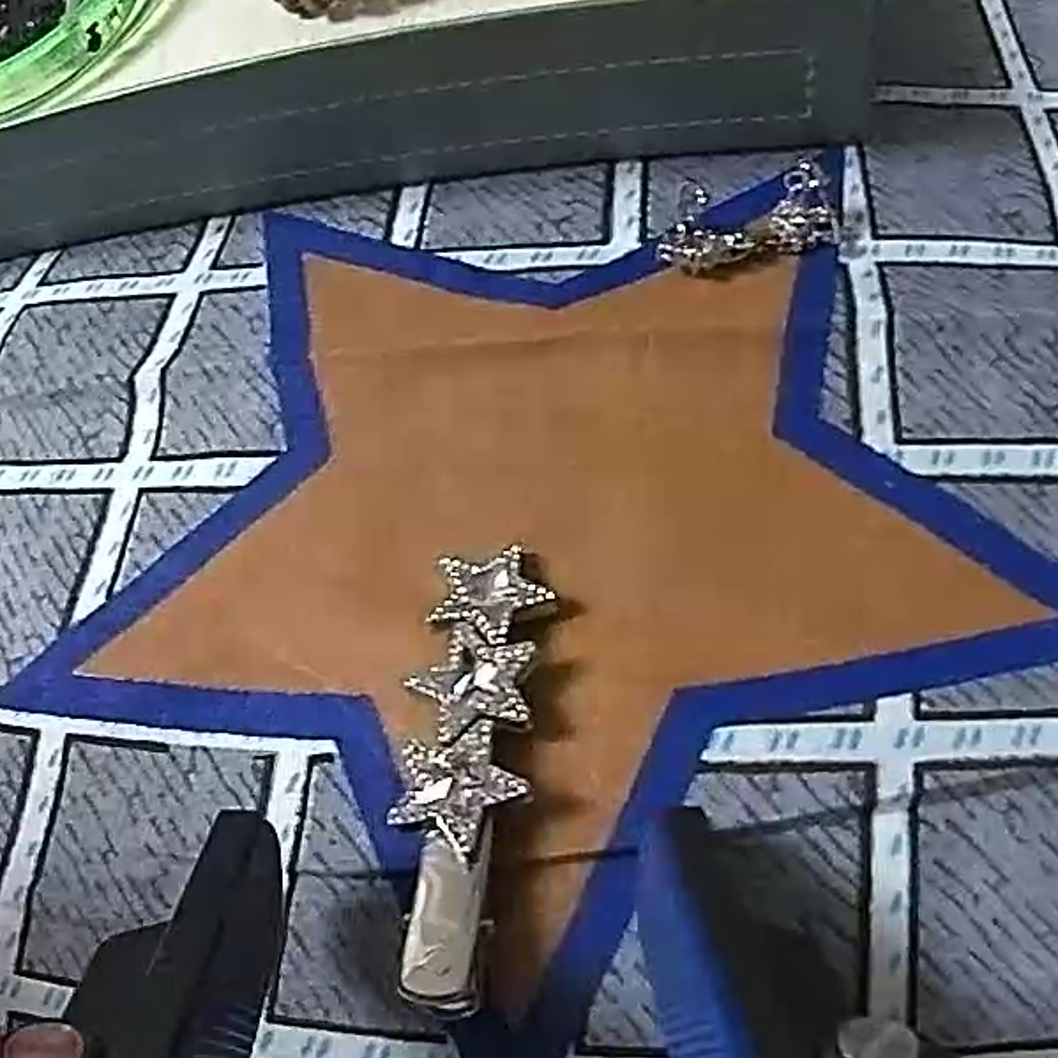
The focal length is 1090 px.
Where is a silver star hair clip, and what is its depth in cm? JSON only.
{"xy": [458, 779], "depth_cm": 13.3}
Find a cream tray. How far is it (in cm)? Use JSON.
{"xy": [527, 37], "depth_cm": 16.0}
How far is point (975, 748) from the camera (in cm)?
12.4
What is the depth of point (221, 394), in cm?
17.6
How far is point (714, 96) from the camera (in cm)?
16.8
